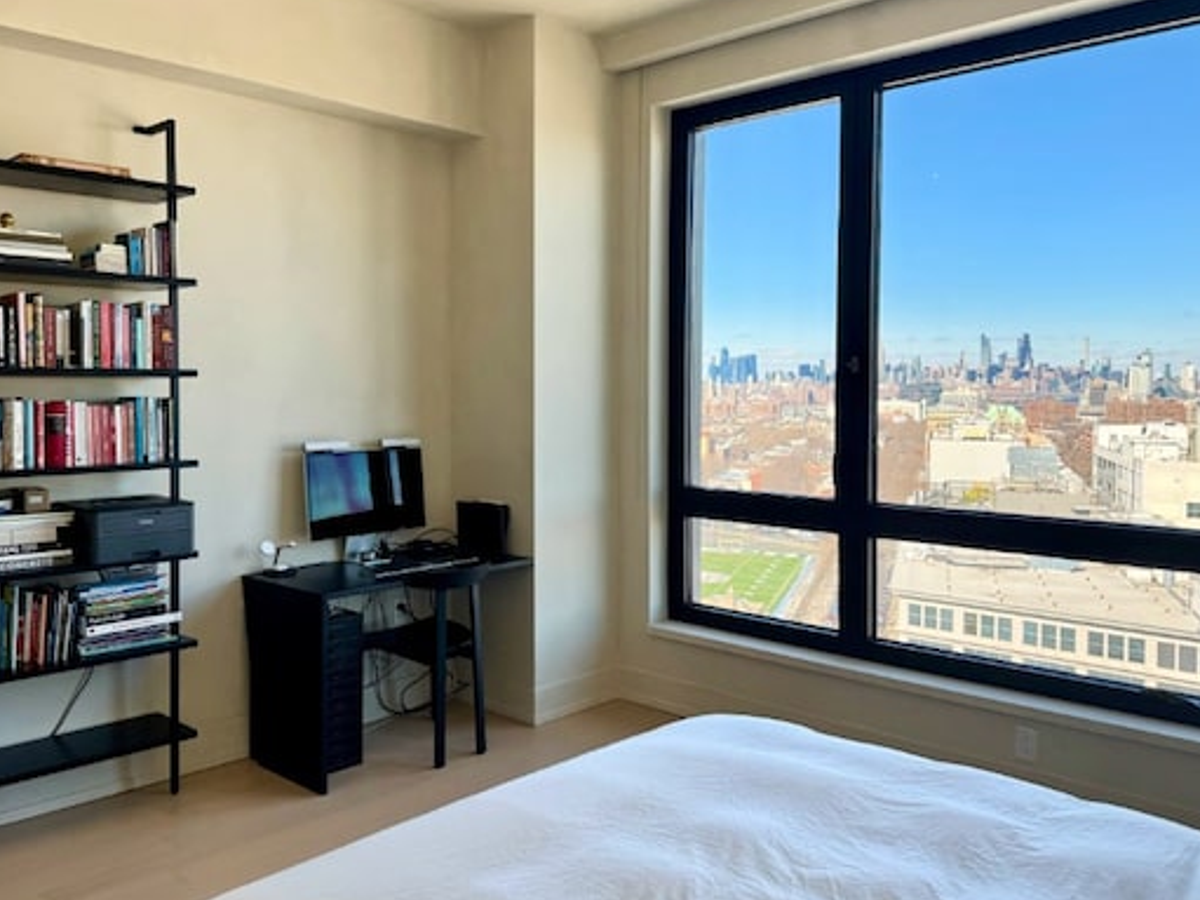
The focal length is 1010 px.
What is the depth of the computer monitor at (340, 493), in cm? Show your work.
Edge pixels: (338, 446), (338, 538)
Real span ≈ 36.6 cm
Apparent span = 538 - 446 = 92 px
Depth = focal length * real span / apparent span = 1010 * 36.6 / 92 = 401.8 cm
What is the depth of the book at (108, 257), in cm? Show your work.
Edge pixels: (81, 257), (129, 259)
Real span ≈ 15.5 cm
Apparent span = sqrt((129 - 81)^2 + (259 - 257)^2) = 48 px
Depth = focal length * real span / apparent span = 1010 * 15.5 / 48 = 326.1 cm
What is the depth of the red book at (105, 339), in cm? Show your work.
Edge pixels: (105, 301), (105, 370)
Real span ≈ 21.8 cm
Apparent span = 370 - 301 = 69 px
Depth = focal length * real span / apparent span = 1010 * 21.8 / 69 = 319.1 cm
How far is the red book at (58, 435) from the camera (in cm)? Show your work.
Edge pixels: (58, 400), (59, 469)
Real span ≈ 21.4 cm
Apparent span = sqrt((59 - 58)^2 + (469 - 400)^2) = 69 px
Depth = focal length * real span / apparent span = 1010 * 21.4 / 69 = 313.2 cm
